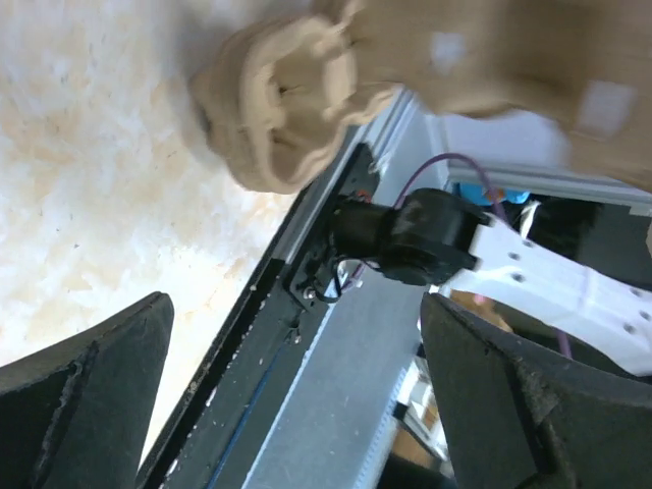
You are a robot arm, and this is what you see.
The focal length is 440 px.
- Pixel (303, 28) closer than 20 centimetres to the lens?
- nope
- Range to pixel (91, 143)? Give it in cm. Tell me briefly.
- Looking through the camera, pixel (91, 143) is about 24.5 centimetres away.
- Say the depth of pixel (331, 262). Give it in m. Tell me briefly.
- The depth of pixel (331, 262) is 0.492 metres.
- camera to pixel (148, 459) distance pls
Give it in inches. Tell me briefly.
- Looking through the camera, pixel (148, 459) is about 13.3 inches away.
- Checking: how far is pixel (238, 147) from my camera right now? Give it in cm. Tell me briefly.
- Looking through the camera, pixel (238, 147) is about 27.5 centimetres away.
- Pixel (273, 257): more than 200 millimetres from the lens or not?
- yep
